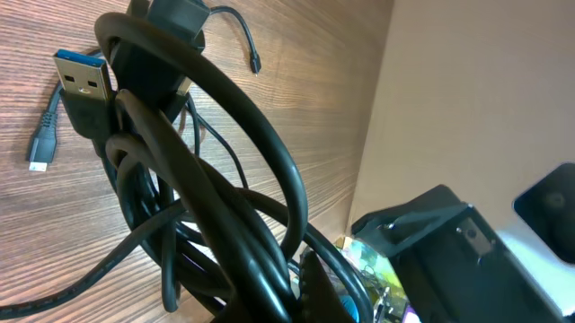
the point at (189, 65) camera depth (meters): 0.07
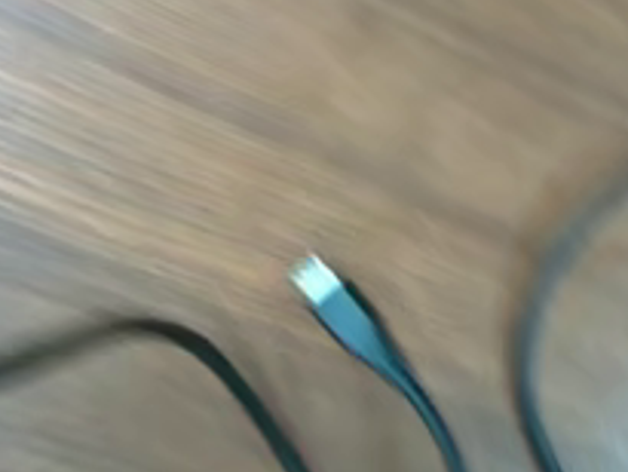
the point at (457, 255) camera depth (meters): 0.32
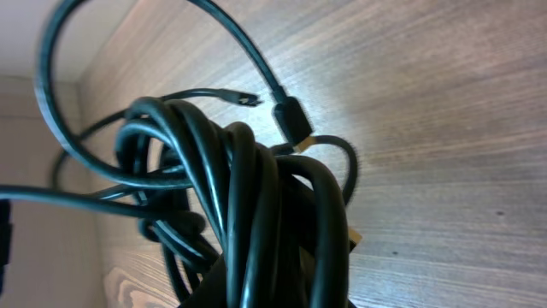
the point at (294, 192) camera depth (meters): 0.08
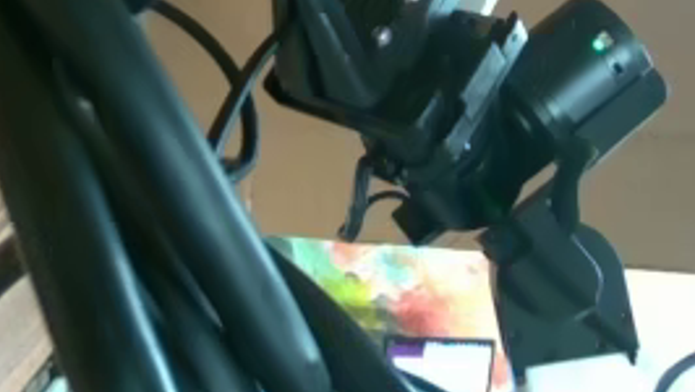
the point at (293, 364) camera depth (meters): 0.08
